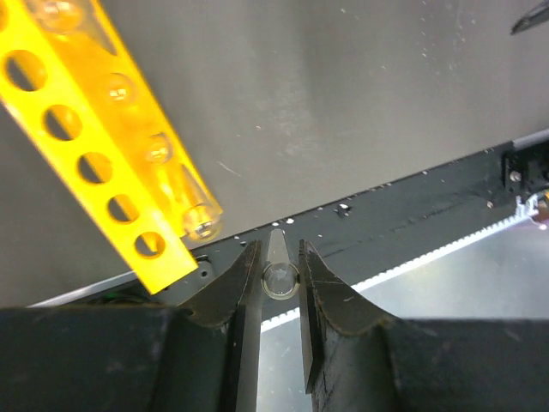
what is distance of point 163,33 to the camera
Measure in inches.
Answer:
About 11.1 in
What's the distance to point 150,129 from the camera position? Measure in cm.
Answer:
About 28.5 cm
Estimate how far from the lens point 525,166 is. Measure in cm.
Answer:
About 46.3 cm
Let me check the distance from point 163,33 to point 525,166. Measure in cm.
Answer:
About 48.7 cm
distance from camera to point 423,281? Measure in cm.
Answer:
About 46.8 cm
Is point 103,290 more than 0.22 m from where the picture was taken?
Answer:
Yes
